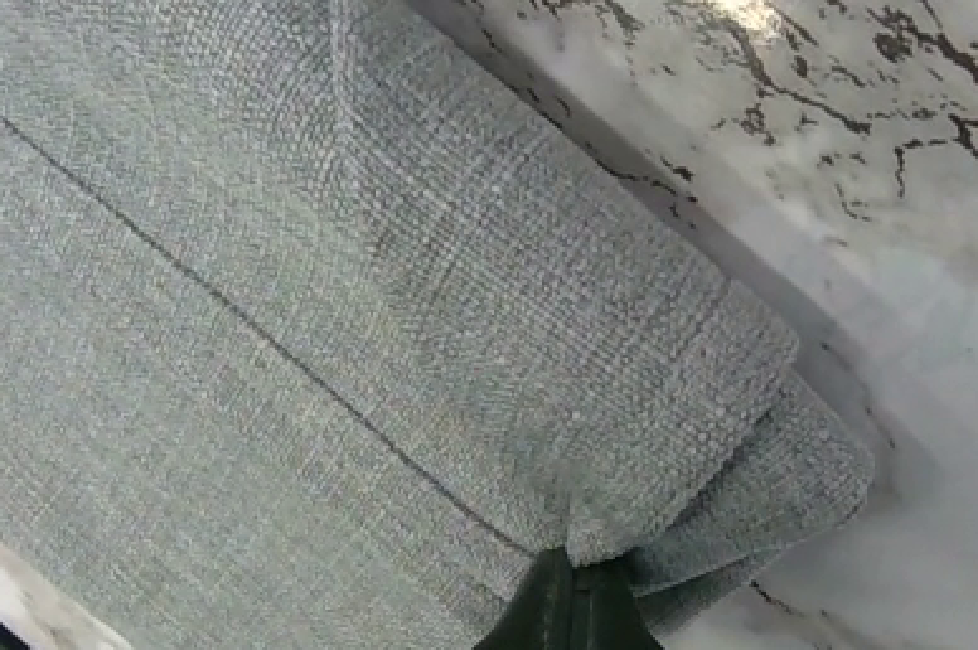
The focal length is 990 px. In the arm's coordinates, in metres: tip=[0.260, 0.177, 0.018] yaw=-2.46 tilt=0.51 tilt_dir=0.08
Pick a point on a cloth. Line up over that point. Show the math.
Cloth: pixel (215, 285)
Going straight down, the gripper lands at: (602, 546)
Offset right in the image ~ -0.061 m
Offset up in the image ~ 0.036 m
Image right, in the arm's axes = (cos(yaw), sin(yaw)) = (cos(-2.46), sin(-2.46)) = (-0.777, -0.630)
Image up, in the arm's axes = (-sin(yaw), cos(yaw)) = (0.630, -0.777)
Move = offset right * image right + offset up * image up = -0.061 * (-0.777, -0.630) + 0.036 * (0.630, -0.777) = (0.070, 0.010) m
Goal = tip + move = (0.260, 0.177) + (0.070, 0.010) = (0.330, 0.187) m
Length of the move = sqrt(0.070**2 + 0.010**2) = 0.071 m
Lined up already (within 0.02 m)? 0.071 >= 0.02, so no
